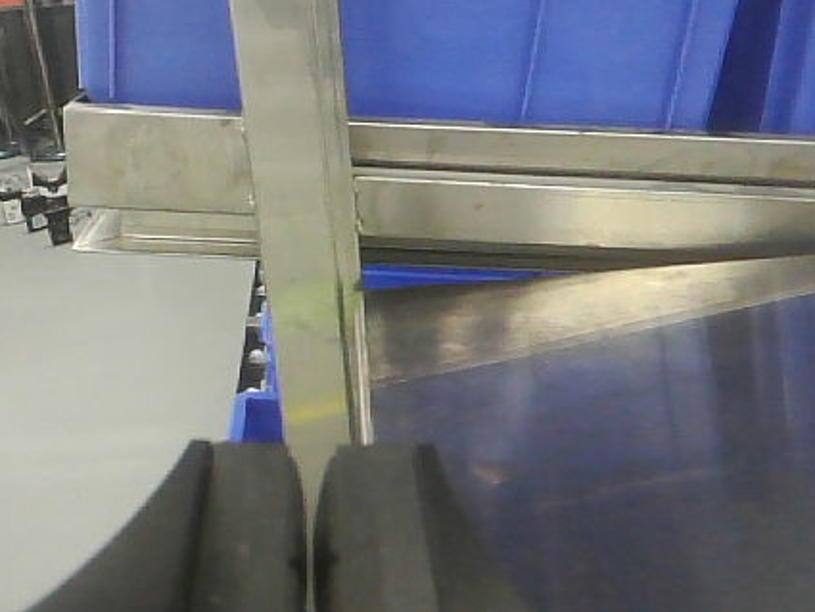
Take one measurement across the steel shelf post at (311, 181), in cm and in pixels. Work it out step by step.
Physical span ≈ 6.1 cm
Opposite edges: (254, 188), (351, 177)
Apparent span = √((351 − 254)² + (188 − 177)²) = 98 px
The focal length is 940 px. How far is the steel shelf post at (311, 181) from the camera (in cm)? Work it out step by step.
Depth = focal length × physical span / apparent span = 940 × 6.1 / 98 = 58.5 cm
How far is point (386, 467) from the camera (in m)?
0.105
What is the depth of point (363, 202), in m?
0.603
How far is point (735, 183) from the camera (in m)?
0.640
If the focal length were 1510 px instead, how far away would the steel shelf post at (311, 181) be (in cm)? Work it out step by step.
Depth = focal length × physical span / apparent span = 1510 × 6.1 / 98 = 94.0 cm
